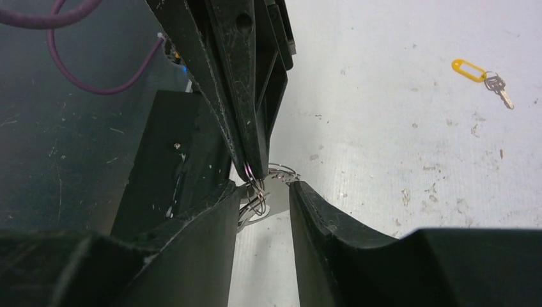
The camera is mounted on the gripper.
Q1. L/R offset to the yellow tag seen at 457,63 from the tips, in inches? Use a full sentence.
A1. The TCP must translate sideways to align with the yellow tag seen at 457,63, by 11.1 inches to the right.

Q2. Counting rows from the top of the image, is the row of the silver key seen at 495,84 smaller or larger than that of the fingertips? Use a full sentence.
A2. The row number is smaller for the silver key seen at 495,84.

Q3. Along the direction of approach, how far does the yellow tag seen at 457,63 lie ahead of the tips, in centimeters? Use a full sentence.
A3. To be level with the yellow tag seen at 457,63, the gripper must still advance 28.0 centimeters.

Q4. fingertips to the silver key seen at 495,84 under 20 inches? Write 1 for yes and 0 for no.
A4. 1

